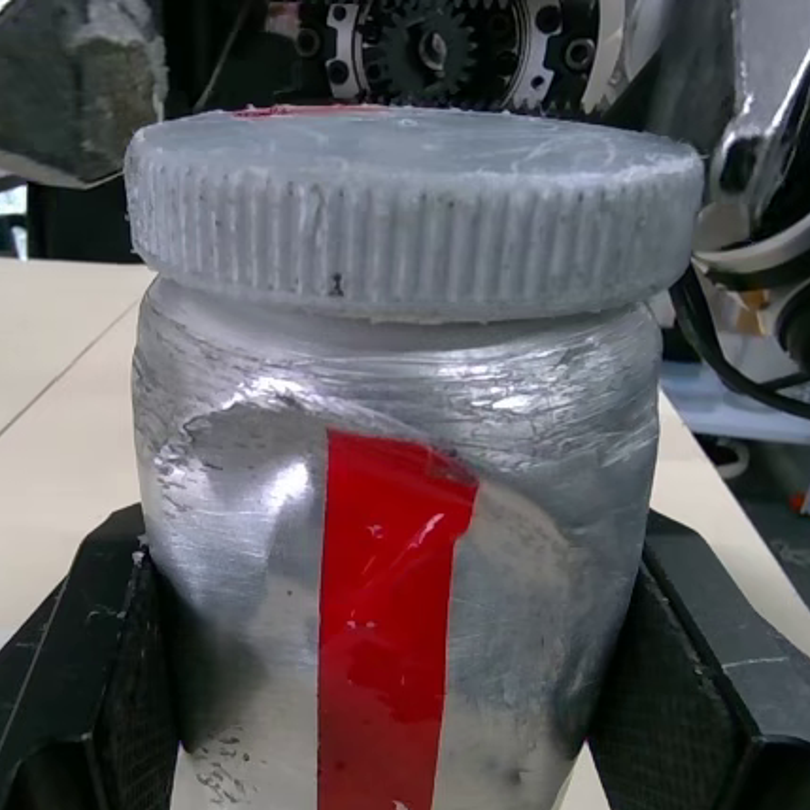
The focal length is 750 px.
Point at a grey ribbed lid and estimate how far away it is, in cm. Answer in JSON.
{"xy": [363, 212], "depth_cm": 5.2}
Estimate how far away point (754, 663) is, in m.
0.06
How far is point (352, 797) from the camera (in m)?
0.07
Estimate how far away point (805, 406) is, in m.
0.26
